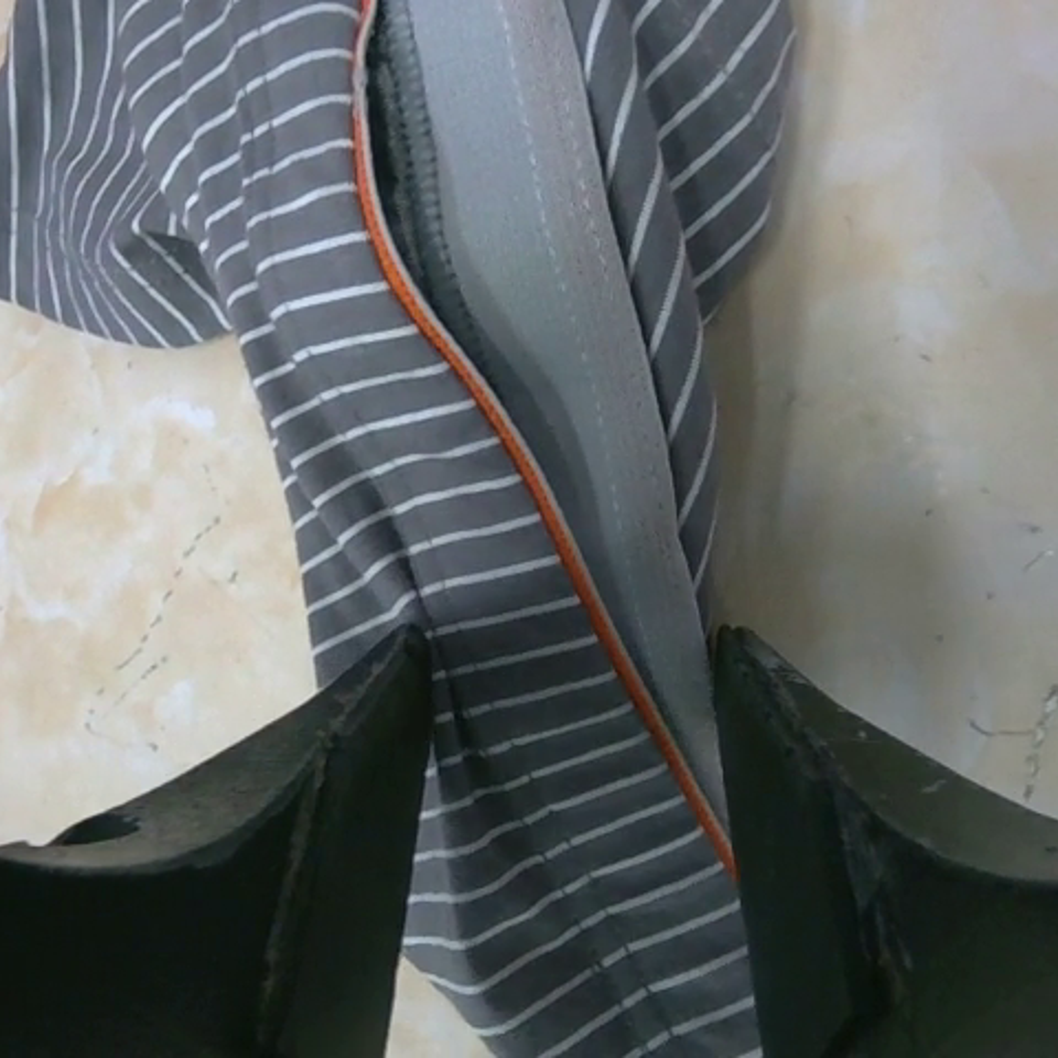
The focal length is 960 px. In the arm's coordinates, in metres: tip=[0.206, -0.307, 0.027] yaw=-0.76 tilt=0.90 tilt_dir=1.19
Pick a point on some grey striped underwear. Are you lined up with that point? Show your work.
Grey striped underwear: at (181, 214)
Where the gripper would land if it went straight down: (571, 652)
Gap right in the picture ≈ -0.062 m
Gap up in the picture ≈ 0.071 m
Picture right, in the arm's axes = (cos(yaw), sin(yaw)) = (cos(-0.76), sin(-0.76)) = (0.725, -0.689)
Picture up, in the arm's axes = (-sin(yaw), cos(yaw)) = (0.689, 0.725)
Move = gap right × picture right + gap up × picture up = -0.062 × (0.725, -0.689) + 0.071 × (0.689, 0.725) = (0.004, 0.094) m
Target = tip + move = (0.206, -0.307) + (0.004, 0.094) = (0.210, -0.213) m
Length of the move = √(0.004² + 0.094²) = 0.094 m
Lined up (within 0.02 m)? 0.094 ≥ 0.02, so no
